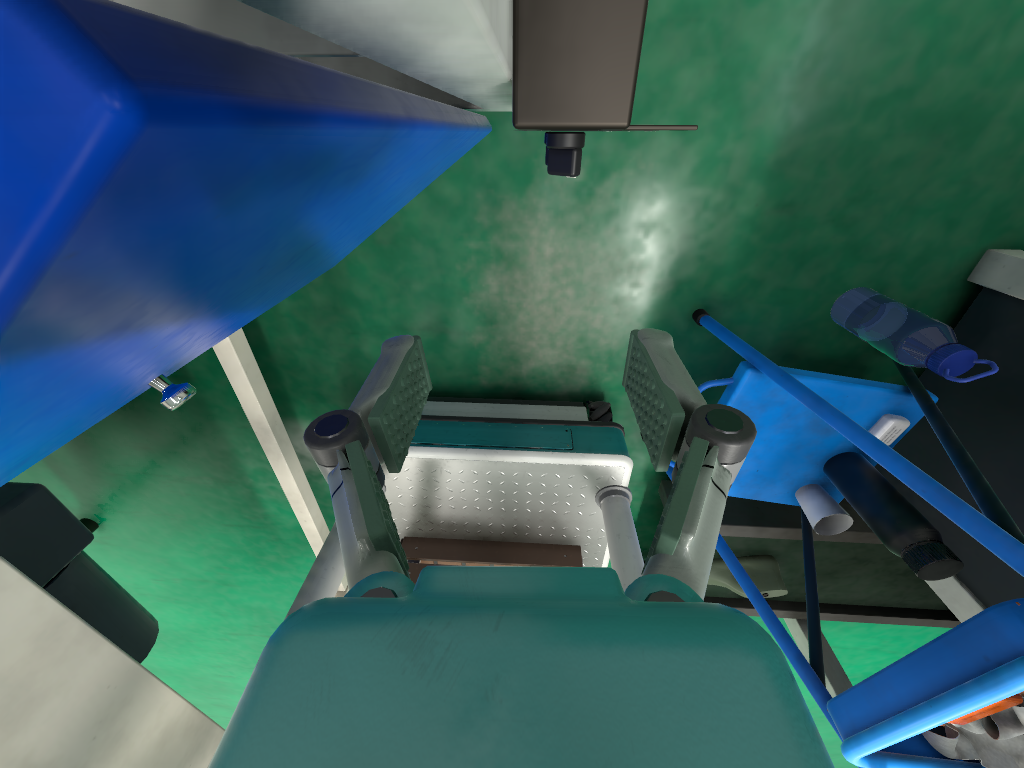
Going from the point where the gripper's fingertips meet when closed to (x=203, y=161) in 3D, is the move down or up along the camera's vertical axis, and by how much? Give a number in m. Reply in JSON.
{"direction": "up", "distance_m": 0.046}

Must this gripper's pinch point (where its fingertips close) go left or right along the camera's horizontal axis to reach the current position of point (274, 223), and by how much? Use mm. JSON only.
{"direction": "left", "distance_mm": 111}

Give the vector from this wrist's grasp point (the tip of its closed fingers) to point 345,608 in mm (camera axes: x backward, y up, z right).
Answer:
(83, -36, -28)

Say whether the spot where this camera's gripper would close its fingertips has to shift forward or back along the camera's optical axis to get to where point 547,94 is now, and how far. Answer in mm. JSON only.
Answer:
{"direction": "forward", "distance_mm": 94}

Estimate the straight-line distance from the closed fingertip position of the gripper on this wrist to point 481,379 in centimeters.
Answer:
79.8

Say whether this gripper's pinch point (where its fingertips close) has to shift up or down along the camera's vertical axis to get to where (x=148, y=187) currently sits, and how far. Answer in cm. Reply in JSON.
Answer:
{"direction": "up", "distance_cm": 3.7}

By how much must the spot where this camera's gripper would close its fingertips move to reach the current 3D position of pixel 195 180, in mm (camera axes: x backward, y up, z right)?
(46, 44, -80)

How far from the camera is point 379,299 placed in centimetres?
82.9

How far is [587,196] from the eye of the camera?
69.4 centimetres

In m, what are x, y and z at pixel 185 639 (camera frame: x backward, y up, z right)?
(-1.900, -1.286, -1.643)

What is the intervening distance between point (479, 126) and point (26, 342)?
0.43 m

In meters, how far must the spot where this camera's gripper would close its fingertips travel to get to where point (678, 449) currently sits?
0.06

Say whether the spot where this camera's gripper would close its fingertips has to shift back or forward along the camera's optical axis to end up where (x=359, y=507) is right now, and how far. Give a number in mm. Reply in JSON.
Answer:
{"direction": "back", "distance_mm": 55}

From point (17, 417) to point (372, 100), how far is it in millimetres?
191

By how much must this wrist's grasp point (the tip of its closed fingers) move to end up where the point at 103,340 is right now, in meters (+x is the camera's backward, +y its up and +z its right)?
(-0.007, 0.012, -0.160)

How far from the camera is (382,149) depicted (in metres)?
0.19

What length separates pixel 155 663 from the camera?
2105 mm

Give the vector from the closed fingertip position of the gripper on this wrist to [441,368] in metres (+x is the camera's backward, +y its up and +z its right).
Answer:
(-0.783, 0.033, -0.176)

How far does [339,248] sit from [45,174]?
1.441 feet

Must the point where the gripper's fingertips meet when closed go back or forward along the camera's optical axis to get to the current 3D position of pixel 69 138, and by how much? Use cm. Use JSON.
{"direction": "back", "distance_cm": 7.4}
